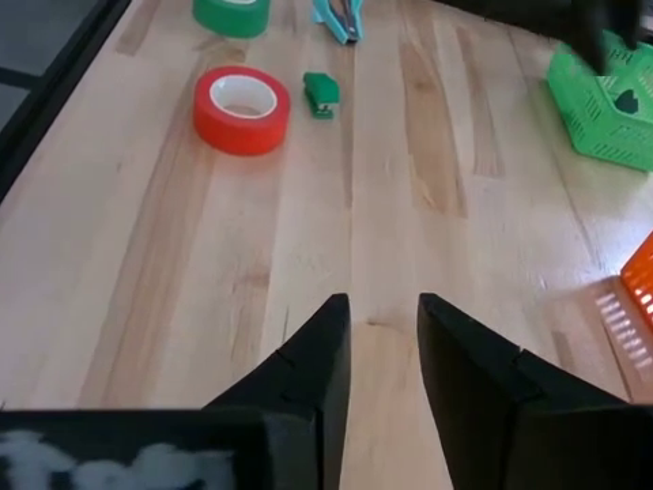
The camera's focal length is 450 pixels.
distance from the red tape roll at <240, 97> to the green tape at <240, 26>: 10.3 centimeters
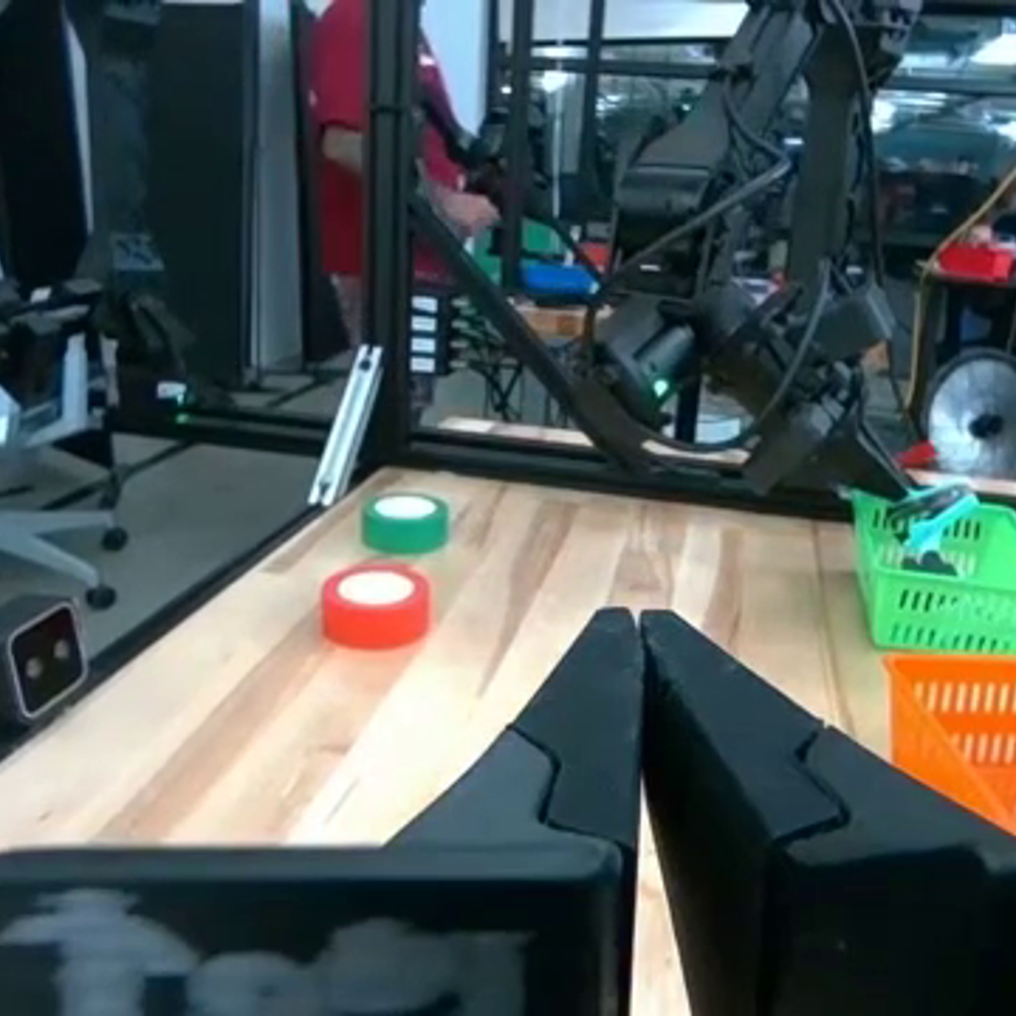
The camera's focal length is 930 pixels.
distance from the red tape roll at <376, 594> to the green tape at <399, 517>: 11.7 centimeters
